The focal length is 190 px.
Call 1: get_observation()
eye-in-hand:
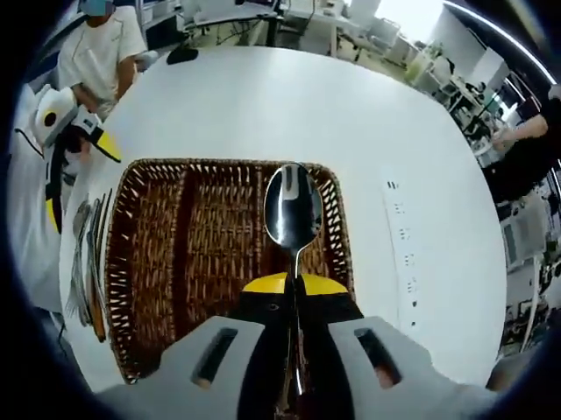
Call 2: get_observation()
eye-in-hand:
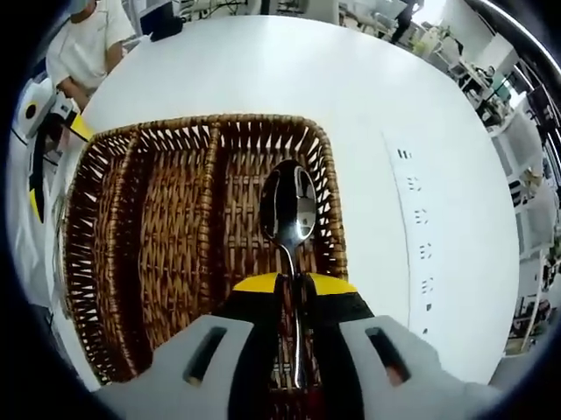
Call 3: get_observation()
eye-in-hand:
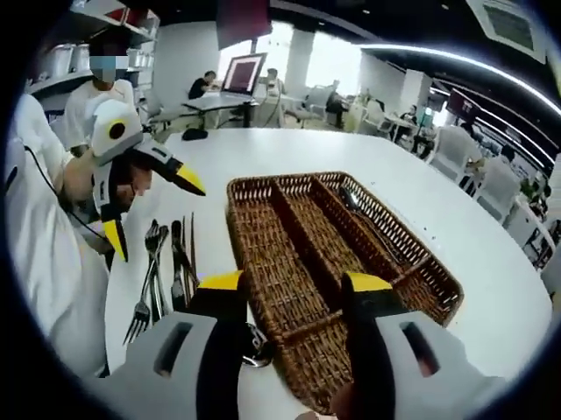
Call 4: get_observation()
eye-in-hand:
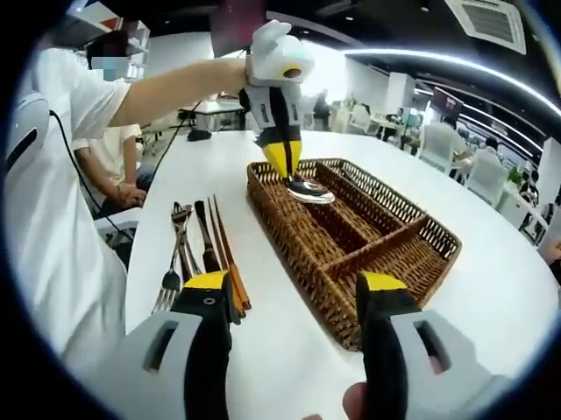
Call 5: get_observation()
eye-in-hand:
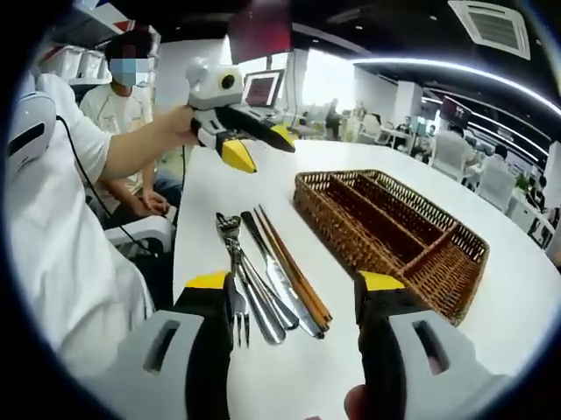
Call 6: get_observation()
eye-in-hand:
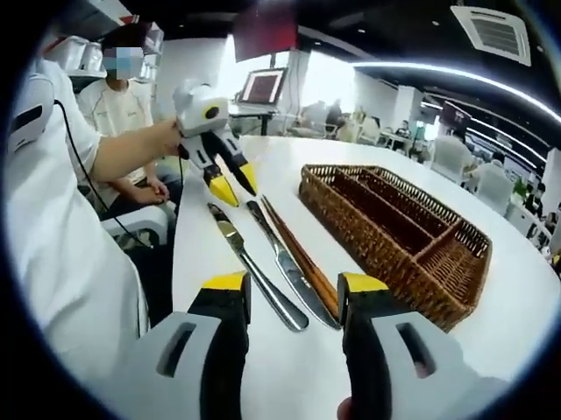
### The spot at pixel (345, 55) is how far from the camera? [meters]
Roughly 3.787 meters.

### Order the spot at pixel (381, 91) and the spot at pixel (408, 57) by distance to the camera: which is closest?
The spot at pixel (408, 57).

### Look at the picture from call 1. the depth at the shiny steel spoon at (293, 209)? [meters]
Roughly 0.120 meters.

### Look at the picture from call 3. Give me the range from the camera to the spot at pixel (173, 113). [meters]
Roughly 2.456 meters.

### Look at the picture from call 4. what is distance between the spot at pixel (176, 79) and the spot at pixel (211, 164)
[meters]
Roughly 0.266 meters.

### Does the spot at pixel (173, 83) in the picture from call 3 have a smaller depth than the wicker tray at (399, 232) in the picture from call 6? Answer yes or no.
No.

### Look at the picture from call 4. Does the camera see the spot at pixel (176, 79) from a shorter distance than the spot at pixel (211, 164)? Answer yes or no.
Yes.

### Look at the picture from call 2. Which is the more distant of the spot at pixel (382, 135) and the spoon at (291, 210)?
The spot at pixel (382, 135).

